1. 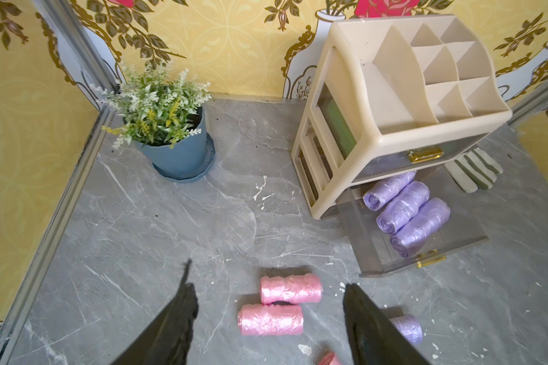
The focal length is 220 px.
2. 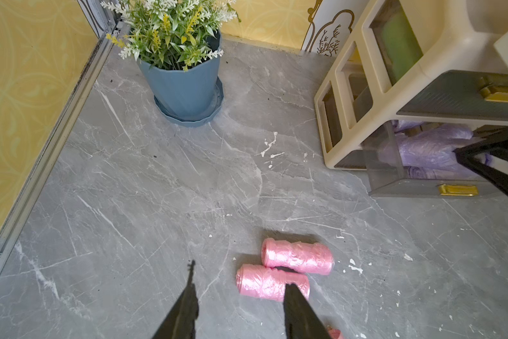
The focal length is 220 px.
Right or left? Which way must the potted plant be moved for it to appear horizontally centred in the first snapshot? right
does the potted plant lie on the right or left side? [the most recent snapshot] left
